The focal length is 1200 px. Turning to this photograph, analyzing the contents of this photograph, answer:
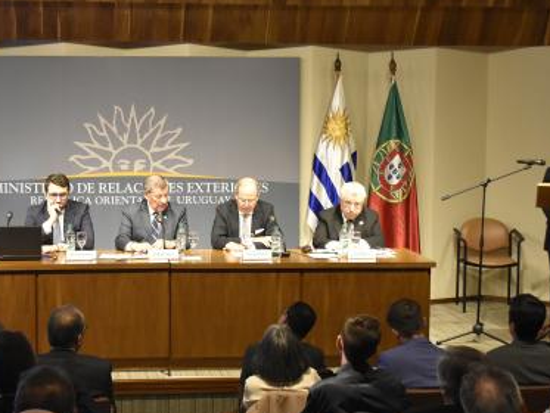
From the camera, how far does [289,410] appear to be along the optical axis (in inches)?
196

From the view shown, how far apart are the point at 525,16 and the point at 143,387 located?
332 cm

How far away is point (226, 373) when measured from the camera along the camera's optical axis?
6719mm

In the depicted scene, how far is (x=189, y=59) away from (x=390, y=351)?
472 centimetres

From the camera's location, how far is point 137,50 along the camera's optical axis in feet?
30.9

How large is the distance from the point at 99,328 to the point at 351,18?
2556mm

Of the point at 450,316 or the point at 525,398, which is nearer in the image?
the point at 525,398

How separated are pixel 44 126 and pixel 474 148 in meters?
3.54

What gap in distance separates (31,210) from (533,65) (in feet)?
14.5

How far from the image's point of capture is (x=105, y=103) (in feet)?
30.5

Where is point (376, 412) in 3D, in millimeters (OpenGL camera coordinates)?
(384, -778, -4576)

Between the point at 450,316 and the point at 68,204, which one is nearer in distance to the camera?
the point at 68,204

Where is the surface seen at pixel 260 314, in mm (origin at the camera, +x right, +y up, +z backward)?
(-83, -611, -6781)

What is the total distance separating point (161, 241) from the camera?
7049 millimetres

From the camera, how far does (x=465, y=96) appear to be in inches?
395

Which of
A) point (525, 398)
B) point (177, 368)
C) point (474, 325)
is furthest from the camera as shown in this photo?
point (474, 325)

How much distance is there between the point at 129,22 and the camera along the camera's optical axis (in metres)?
7.61

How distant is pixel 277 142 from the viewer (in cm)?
956

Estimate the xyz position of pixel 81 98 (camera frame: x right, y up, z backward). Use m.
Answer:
(-1.49, 0.84, -9.26)

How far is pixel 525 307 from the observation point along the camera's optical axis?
5.32m

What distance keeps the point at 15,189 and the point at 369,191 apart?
113 inches

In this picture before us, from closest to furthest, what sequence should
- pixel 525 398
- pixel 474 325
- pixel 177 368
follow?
pixel 525 398 < pixel 177 368 < pixel 474 325

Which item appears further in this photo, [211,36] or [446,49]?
[446,49]
